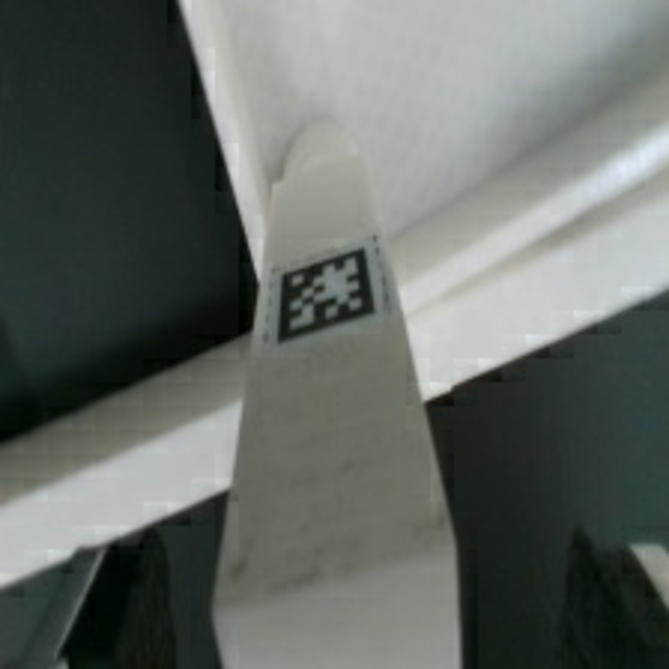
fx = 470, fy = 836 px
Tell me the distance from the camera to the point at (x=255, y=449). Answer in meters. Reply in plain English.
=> Around 0.075 m.
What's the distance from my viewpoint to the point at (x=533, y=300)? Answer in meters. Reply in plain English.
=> 0.172 m or so.
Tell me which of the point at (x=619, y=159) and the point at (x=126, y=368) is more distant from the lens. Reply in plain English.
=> It would be the point at (x=126, y=368).
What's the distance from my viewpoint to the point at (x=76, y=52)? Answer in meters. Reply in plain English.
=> The point at (x=76, y=52) sits about 0.166 m away.
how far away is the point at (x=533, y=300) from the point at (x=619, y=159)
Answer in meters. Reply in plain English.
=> Roughly 0.039 m in a straight line.
